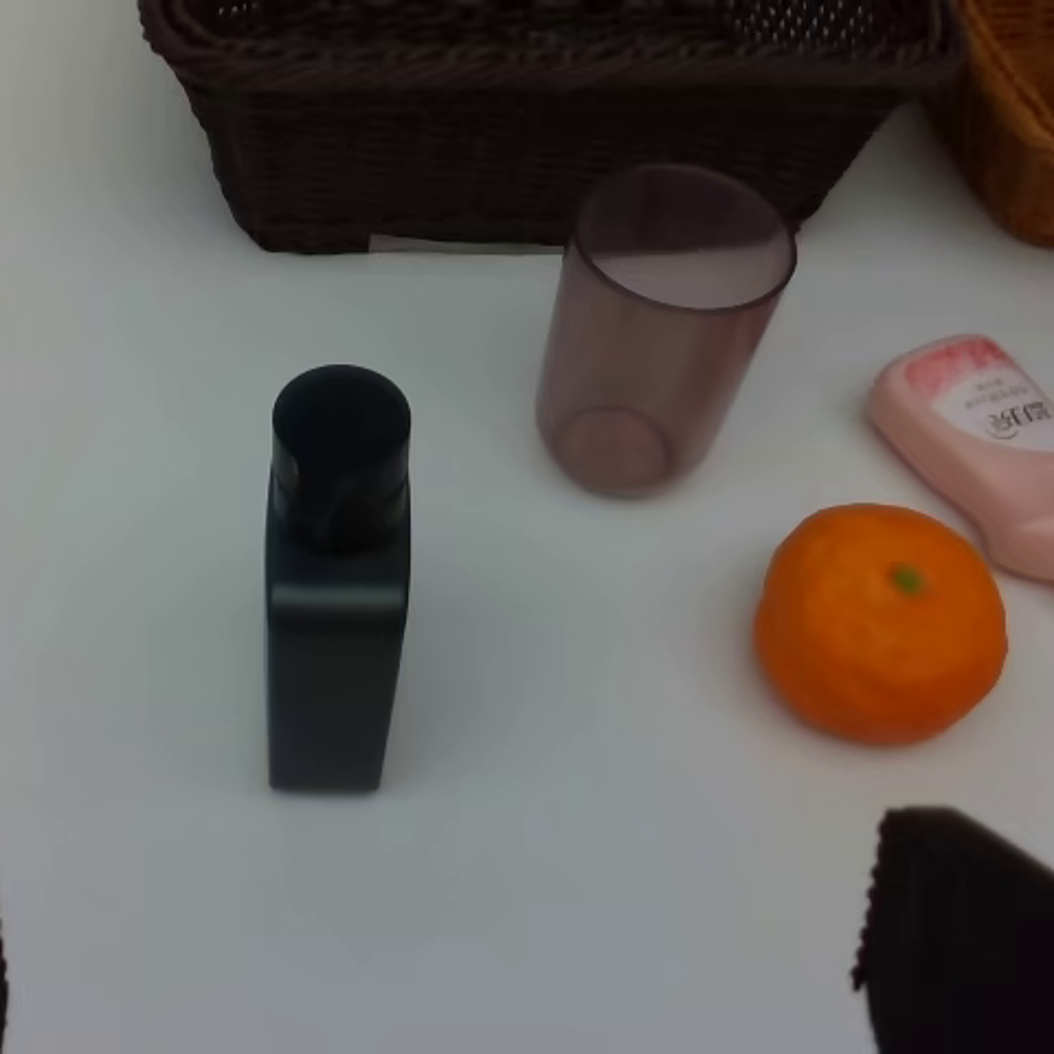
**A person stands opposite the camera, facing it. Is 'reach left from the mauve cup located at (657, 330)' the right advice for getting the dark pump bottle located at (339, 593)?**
no

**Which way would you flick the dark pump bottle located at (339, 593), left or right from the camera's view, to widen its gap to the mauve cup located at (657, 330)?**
left

